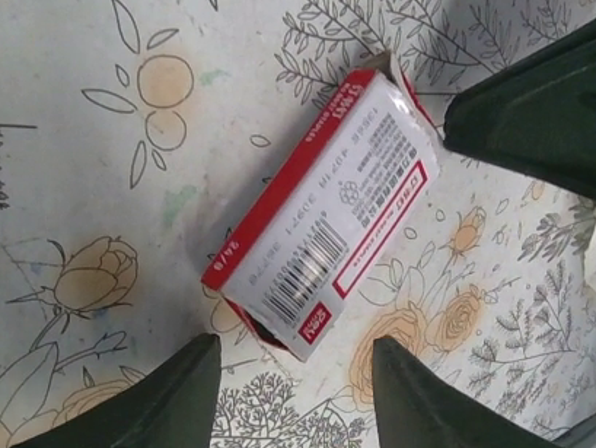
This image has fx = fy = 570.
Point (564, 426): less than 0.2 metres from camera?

no

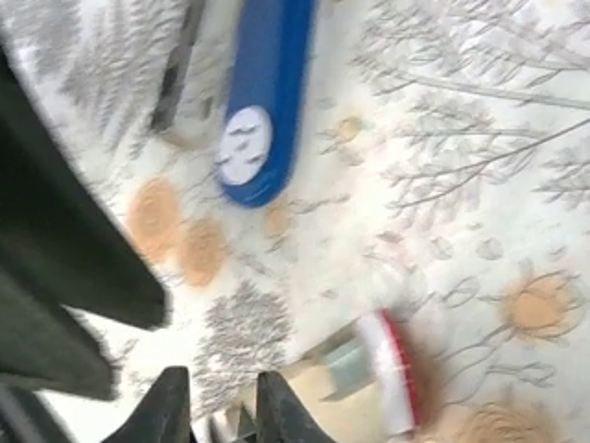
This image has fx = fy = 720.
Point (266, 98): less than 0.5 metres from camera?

yes

